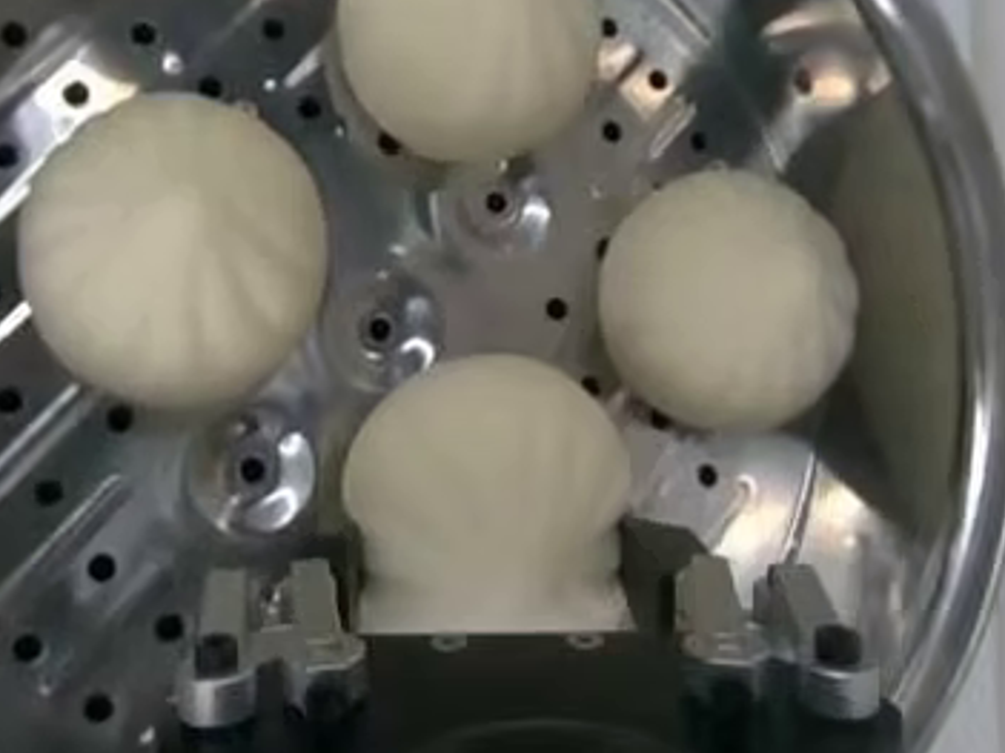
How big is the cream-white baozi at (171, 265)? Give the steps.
Real span: about 7.3 cm
Endpoints: (171, 95), (171, 407)
Span in pixels = 407 - 95 = 312 px
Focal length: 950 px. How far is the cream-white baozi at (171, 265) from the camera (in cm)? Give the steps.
Distance from the camera = focal length * real span / span in pixels = 950 * 7.3 / 312 = 22.2 cm
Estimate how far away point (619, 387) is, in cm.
27.2
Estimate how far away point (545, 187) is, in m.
0.28
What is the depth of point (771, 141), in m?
0.29
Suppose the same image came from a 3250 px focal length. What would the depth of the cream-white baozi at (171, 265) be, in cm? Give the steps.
Distance from the camera = focal length * real span / span in pixels = 3250 * 7.3 / 312 = 76.0 cm
